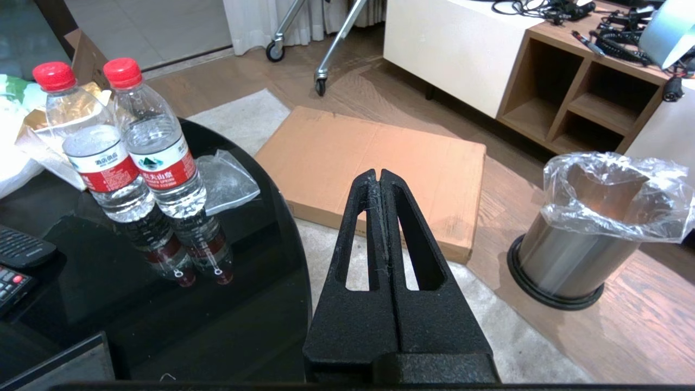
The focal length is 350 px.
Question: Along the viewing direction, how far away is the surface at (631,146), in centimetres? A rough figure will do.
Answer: I'd say 92 centimetres.

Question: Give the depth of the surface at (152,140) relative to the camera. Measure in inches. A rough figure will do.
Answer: Its depth is about 15 inches.

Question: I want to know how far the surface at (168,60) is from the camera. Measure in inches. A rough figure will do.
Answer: 75 inches, roughly.

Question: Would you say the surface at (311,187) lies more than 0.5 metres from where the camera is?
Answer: Yep

